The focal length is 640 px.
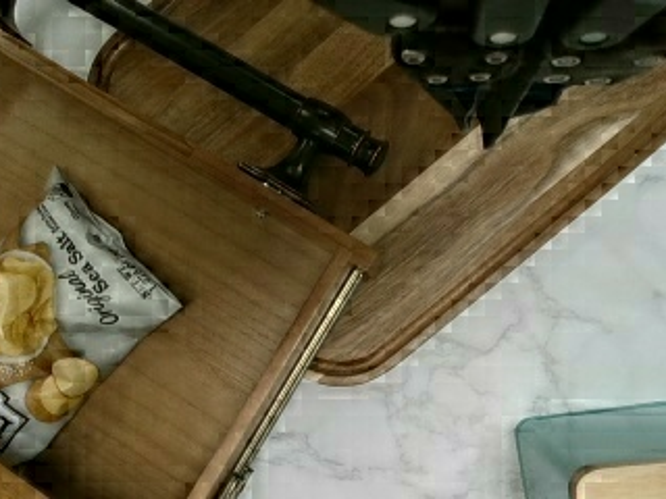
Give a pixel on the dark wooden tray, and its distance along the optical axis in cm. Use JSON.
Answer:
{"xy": [527, 196], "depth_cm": 43.4}

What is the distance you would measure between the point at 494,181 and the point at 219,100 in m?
0.202

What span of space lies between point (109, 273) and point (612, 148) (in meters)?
0.336

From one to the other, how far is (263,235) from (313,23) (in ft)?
0.516

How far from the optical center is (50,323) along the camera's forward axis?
0.399 meters

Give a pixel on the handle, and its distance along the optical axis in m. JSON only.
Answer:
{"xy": [246, 80], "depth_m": 0.387}

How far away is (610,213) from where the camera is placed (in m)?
0.434

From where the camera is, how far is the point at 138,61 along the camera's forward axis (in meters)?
0.474

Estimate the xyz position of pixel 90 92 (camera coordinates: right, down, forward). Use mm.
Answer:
(-140, -91, 377)

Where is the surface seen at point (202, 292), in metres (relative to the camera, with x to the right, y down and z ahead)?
(-0.087, 0.028, 0.431)

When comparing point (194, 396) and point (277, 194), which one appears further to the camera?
point (194, 396)

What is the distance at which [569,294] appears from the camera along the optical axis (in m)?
0.435

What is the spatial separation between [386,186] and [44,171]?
0.234m

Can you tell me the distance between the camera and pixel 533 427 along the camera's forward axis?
1.352 ft

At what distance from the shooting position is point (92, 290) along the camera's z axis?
1.297 ft

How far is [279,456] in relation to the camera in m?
0.446

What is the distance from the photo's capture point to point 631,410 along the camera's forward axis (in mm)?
415

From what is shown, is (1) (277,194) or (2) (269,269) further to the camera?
(2) (269,269)
